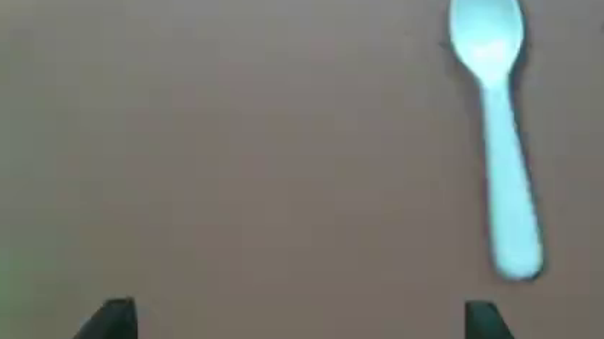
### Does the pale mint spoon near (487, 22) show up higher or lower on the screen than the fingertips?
higher

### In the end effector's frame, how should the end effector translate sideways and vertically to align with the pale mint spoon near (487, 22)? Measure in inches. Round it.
3 in right, 3 in up

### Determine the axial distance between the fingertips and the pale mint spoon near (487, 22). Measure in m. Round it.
0.12 m

